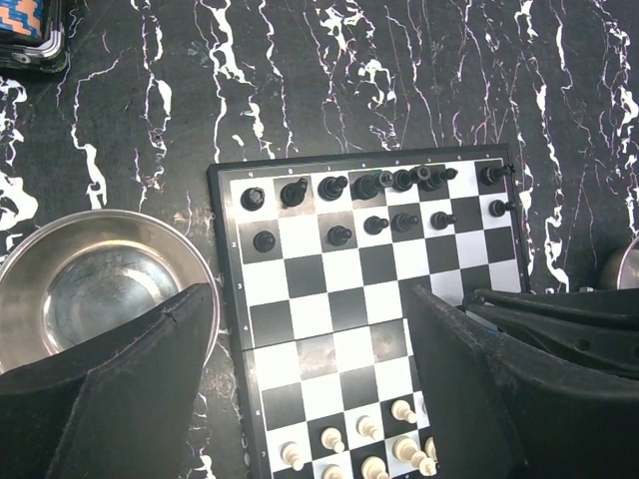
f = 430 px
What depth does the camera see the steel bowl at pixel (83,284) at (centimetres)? 29.9 centimetres
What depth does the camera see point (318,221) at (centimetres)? 34.7 centimetres
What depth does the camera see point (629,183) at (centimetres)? 48.2 centimetres
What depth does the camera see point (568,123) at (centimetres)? 45.9 centimetres
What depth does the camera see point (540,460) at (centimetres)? 6.4 centimetres
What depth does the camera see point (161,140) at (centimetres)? 32.9 centimetres
